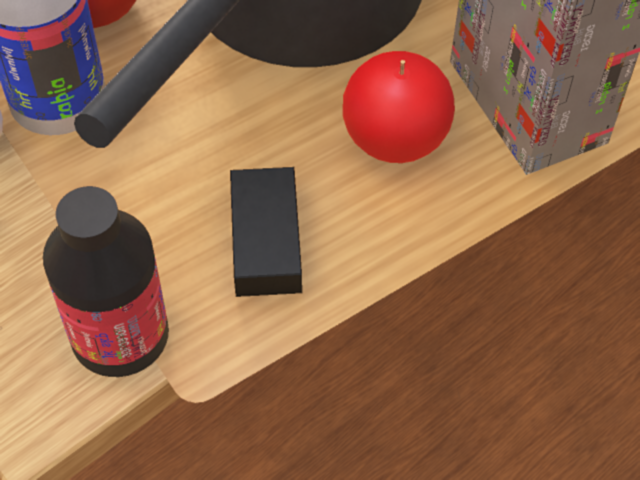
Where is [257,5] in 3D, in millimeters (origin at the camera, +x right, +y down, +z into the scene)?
(-39, -146, 761)

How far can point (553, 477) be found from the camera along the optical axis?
51.62 inches

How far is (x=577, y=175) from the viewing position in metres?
0.759

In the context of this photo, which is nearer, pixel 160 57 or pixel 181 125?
pixel 160 57

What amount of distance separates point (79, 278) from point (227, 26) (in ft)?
0.838

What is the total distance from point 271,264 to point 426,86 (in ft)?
0.459

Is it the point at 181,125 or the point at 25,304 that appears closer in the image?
the point at 25,304

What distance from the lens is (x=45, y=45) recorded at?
70.4 cm

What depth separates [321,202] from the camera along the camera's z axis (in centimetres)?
74.6

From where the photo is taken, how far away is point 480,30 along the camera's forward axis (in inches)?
29.34

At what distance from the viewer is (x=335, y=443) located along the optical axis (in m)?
1.330

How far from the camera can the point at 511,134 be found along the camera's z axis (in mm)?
757

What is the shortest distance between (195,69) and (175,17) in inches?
4.72

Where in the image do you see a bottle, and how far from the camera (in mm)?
(105, 284), 606 mm

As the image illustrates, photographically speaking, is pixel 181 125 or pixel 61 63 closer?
pixel 61 63

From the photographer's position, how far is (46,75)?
72.5 cm

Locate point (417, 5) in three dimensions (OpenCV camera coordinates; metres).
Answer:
(0.066, -0.158, 0.825)

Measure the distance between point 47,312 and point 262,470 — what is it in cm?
65.0
